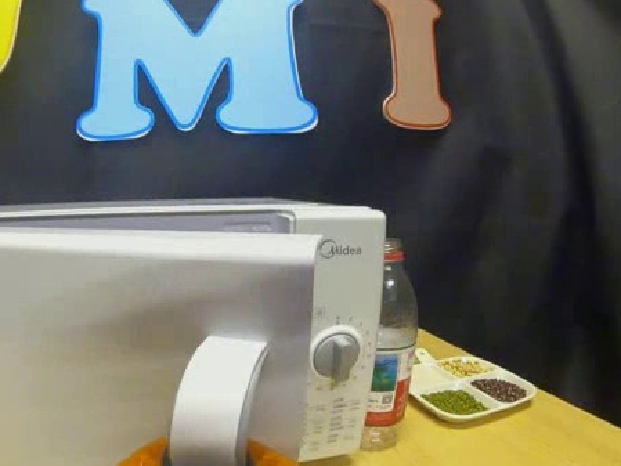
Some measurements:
1. Point (328, 246) is how far from the camera? A rough figure will do. Tell me briefly.
Measured from the camera, point (328, 246) is 0.32 m away.
2. Point (61, 109) is how far from the camera? A rough figure will do. Tell me briefly.
Measured from the camera, point (61, 109) is 0.57 m away.
3. Point (288, 100) is how far from the camera? A rough figure will do. Tell me briefly.
Measured from the camera, point (288, 100) is 0.66 m away.
